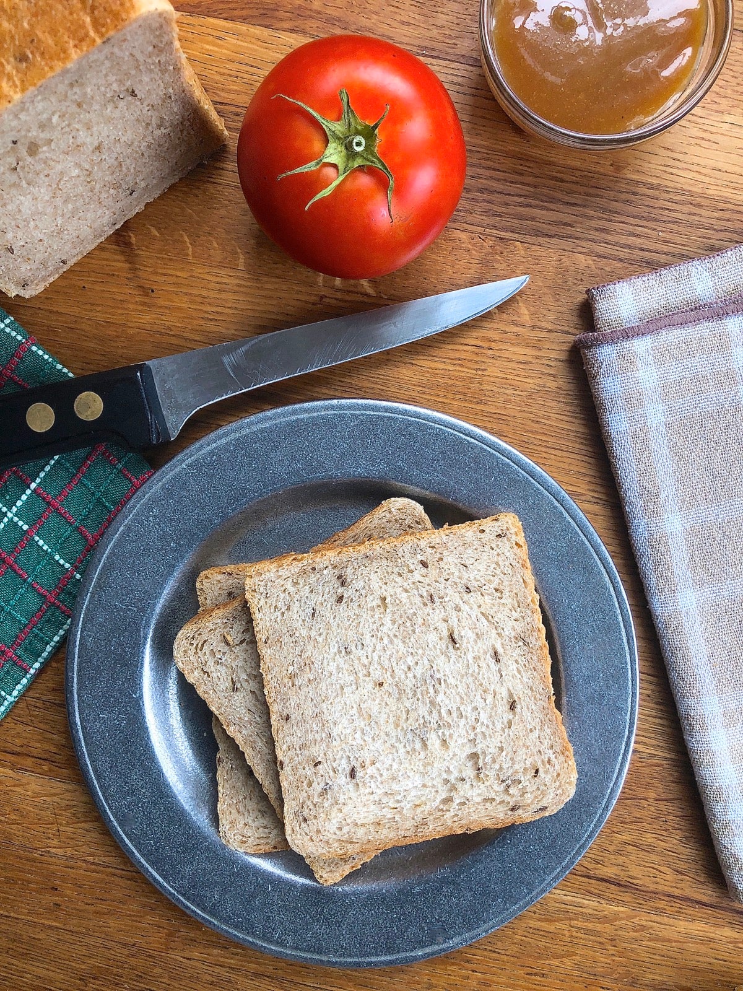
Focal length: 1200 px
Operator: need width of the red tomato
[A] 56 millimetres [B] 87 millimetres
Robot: [B] 87 millimetres
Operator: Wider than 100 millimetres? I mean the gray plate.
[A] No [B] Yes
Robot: [B] Yes
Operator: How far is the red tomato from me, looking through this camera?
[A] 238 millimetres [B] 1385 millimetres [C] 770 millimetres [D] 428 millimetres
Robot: [D] 428 millimetres
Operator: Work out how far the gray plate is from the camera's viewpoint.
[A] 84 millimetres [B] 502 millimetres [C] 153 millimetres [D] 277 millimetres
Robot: [B] 502 millimetres
